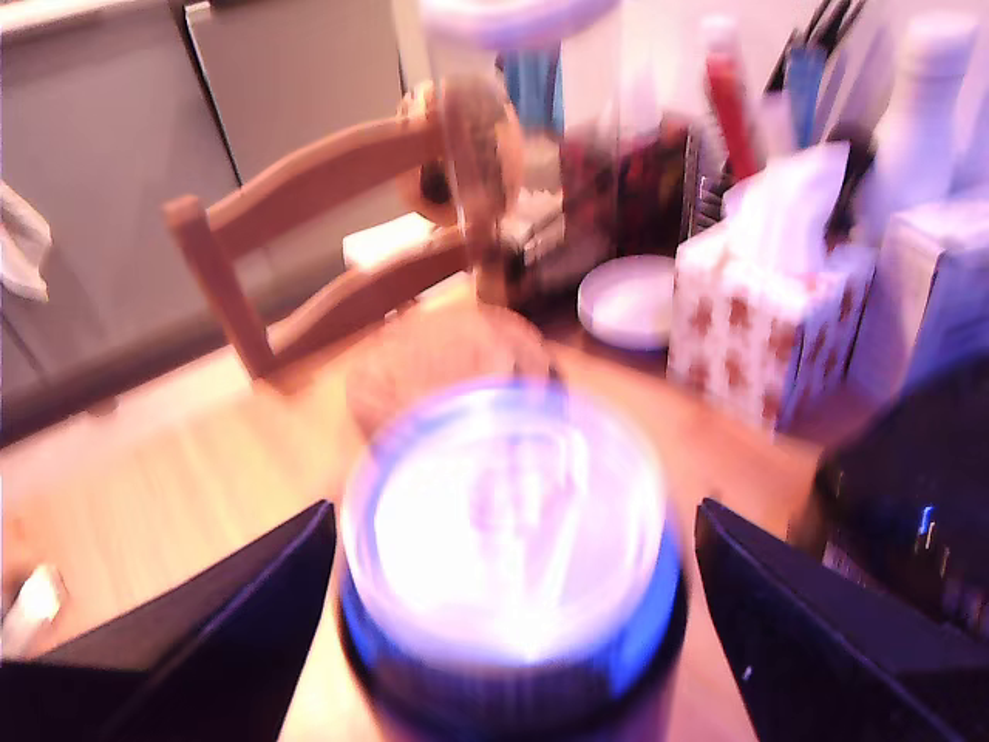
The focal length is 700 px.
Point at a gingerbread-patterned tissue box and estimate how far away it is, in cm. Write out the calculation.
Position in the image: (761, 339)
Edges: (673, 314), (852, 342)
Apparent span = sqrt((852 - 673)**2 + (342 - 314)**2) = 181 px
Physical span ~ 14.0 cm
Distance = focal length * physical span / apparent span = 700 * 14.0 / 181 = 54.1 cm
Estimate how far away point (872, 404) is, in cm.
57.8
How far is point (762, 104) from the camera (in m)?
0.53
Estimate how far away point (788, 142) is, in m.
0.52
